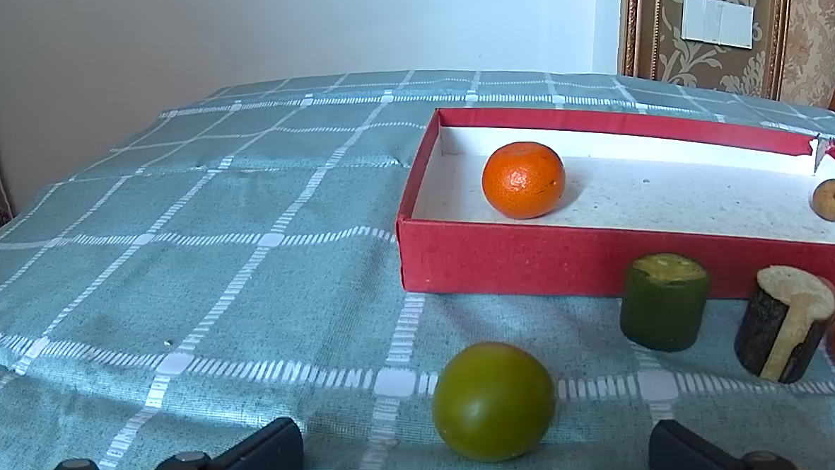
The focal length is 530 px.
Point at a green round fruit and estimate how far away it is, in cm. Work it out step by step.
Location: (493, 400)
Edge pixels: (435, 388), (552, 417)
Span in pixels = sqrt((552 - 435)^2 + (417 - 388)^2) = 121 px
Real span ≈ 3.3 cm
Distance from the camera = focal length * real span / span in pixels = 530 * 3.3 / 121 = 14.5 cm
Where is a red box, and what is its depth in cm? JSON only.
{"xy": [713, 193], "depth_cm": 32.1}
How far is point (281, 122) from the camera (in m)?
0.47
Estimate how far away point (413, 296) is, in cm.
22.1
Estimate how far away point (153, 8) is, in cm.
68.5
